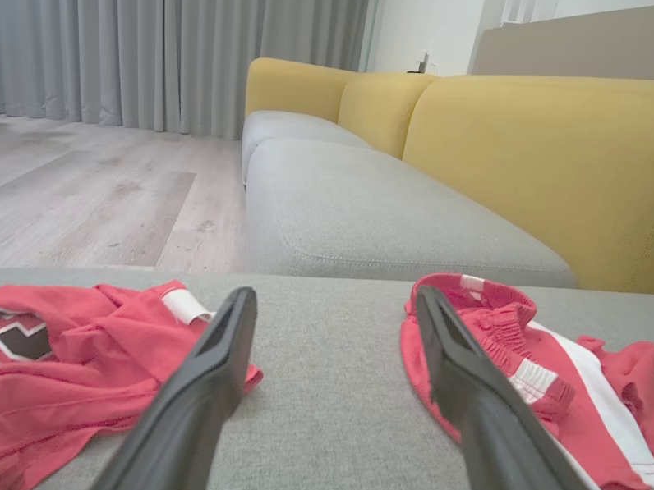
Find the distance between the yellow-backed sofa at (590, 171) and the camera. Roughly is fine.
That's 76 cm.
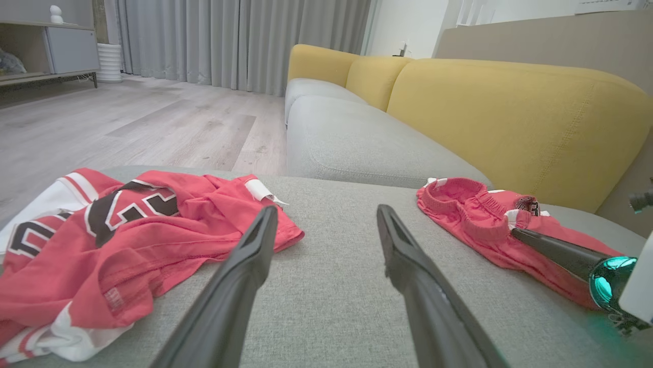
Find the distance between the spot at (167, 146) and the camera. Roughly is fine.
That's 133 cm.
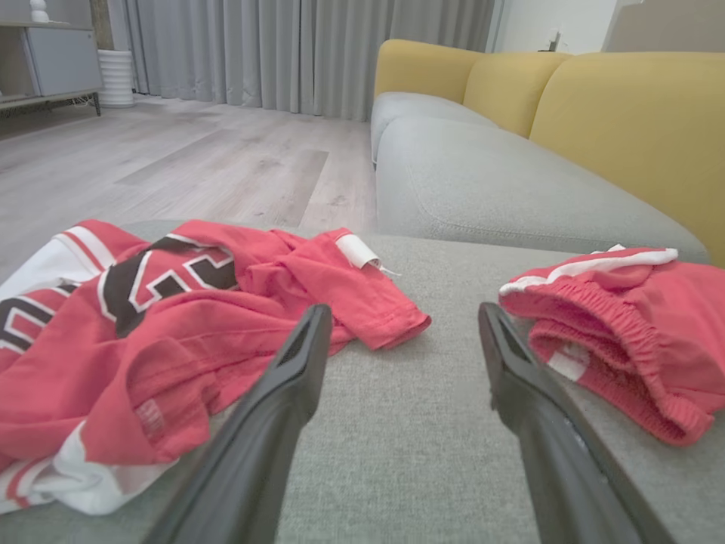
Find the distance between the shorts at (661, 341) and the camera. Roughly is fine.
That's 17 cm.
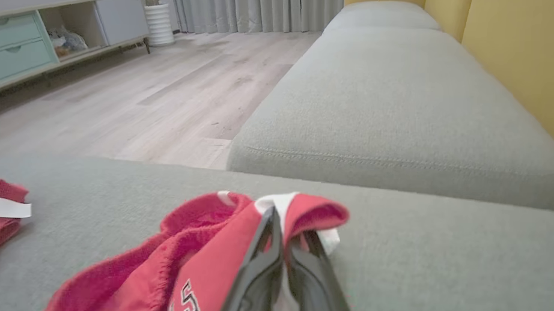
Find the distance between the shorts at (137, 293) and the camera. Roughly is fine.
That's 16 cm.
